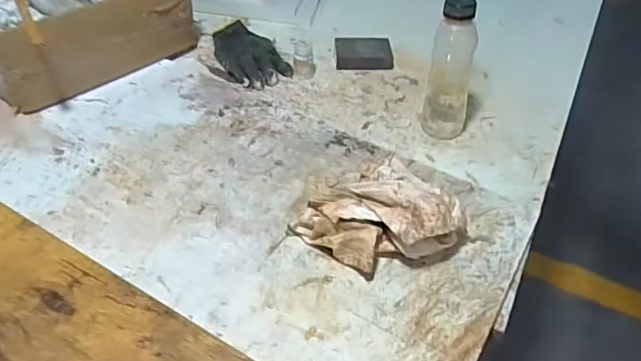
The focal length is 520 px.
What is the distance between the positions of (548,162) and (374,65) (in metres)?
0.329

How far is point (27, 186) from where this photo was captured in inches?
25.32

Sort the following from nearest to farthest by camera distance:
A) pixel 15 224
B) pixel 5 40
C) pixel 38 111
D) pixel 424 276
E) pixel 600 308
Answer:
pixel 15 224, pixel 424 276, pixel 5 40, pixel 38 111, pixel 600 308

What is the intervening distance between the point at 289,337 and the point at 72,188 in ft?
1.119

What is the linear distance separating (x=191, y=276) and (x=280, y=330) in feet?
0.388

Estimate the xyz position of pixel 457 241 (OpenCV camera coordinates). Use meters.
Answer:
(0.156, 0.070, 0.587)

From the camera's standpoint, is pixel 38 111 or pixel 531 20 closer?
pixel 38 111

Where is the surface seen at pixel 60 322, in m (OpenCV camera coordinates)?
(-0.172, 0.094, 0.341)

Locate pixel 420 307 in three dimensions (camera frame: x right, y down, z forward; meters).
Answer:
(0.103, 0.131, 0.532)

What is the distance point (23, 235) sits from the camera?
39.4cm

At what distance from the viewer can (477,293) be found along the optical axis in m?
0.549

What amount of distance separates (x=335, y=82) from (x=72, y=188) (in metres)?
0.438

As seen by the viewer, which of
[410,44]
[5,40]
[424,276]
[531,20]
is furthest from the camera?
[531,20]

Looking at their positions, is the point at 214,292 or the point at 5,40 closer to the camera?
the point at 214,292

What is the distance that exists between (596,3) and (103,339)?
121.6cm

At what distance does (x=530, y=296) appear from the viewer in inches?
60.65

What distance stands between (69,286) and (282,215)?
0.954ft

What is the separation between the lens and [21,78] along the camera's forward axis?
0.710 metres

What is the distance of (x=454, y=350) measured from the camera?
1.633 feet

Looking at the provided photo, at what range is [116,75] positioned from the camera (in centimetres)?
81.5

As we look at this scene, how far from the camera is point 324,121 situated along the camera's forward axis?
2.564 feet

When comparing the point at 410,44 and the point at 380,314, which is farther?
the point at 410,44

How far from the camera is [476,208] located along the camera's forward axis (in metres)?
0.644
